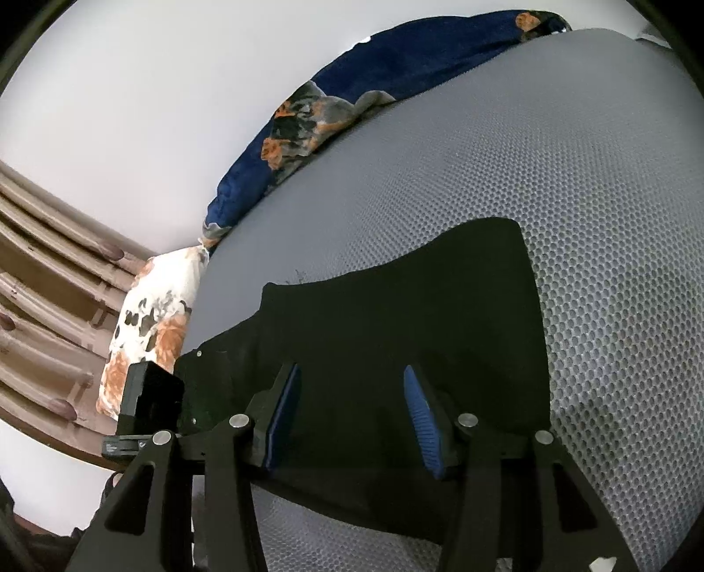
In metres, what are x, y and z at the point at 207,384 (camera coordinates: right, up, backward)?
(-0.212, -0.127, -0.346)

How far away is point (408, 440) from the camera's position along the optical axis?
0.15 meters

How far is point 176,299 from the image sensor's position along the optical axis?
0.67m

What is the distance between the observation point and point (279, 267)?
37.9 centimetres

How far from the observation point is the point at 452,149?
0.23 meters

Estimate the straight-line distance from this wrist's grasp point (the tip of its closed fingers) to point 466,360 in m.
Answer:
0.07

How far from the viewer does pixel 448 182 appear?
0.22 metres

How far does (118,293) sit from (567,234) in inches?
50.82

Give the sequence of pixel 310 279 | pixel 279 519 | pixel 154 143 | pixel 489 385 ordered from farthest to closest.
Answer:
1. pixel 154 143
2. pixel 310 279
3. pixel 279 519
4. pixel 489 385

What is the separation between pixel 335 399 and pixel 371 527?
0.343 ft

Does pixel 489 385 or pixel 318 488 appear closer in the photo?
pixel 489 385

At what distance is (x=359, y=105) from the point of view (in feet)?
1.21

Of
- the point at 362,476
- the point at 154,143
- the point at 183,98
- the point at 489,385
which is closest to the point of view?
the point at 489,385

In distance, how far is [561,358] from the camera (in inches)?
4.44

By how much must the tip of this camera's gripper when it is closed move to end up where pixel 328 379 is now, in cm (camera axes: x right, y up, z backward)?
(-2.0, -3.0, -8.7)

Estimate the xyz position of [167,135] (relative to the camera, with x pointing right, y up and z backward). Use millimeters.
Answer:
(-493, 438, -502)

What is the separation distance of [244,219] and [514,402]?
683 millimetres

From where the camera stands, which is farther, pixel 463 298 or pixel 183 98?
pixel 183 98

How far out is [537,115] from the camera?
6.75 inches

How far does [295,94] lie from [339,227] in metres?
0.32

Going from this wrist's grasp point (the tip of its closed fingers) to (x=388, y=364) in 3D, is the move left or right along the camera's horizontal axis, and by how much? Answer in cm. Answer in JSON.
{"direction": "right", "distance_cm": 2.5}

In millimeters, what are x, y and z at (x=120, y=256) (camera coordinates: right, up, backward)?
(-972, 177, -825)

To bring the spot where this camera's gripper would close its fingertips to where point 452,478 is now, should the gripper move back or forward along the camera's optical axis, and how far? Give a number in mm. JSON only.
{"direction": "back", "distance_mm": 68}

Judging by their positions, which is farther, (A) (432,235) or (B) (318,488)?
(A) (432,235)

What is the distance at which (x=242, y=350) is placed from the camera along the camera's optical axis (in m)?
0.32

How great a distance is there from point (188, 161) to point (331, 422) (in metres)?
0.76

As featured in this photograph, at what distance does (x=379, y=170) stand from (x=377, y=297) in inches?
7.13
